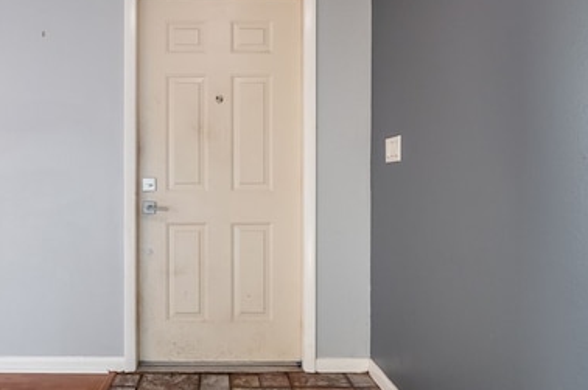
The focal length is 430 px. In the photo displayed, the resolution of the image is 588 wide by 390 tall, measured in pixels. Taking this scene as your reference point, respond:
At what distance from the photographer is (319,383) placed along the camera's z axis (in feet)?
7.27

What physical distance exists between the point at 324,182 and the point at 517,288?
116 cm

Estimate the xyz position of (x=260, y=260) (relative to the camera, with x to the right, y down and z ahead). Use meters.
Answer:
(-0.20, 0.36, 2.35)

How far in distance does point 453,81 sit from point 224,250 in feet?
4.46

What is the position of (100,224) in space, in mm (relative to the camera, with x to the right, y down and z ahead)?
(-1028, 156, 2114)

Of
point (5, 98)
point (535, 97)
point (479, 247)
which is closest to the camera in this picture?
point (535, 97)

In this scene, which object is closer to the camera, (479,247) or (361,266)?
(479,247)

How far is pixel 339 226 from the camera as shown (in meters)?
2.35

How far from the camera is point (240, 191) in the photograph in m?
2.31

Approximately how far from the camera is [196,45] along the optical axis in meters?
2.23

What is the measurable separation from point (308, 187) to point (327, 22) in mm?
873

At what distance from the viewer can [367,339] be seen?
2.39 meters

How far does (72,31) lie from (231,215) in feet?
4.21

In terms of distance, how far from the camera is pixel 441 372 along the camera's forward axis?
5.54ft

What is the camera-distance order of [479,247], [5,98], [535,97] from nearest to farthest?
[535,97]
[479,247]
[5,98]

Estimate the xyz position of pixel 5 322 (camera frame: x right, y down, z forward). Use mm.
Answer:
(-1525, 677, 2034)

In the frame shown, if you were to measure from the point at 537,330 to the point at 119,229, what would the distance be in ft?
5.84

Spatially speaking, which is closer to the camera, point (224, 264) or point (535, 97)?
point (535, 97)

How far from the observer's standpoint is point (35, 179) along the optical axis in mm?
2046

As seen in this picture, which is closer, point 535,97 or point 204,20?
point 535,97

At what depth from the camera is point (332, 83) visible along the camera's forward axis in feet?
7.61

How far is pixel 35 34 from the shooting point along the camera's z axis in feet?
6.62

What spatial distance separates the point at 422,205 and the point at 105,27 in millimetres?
1762
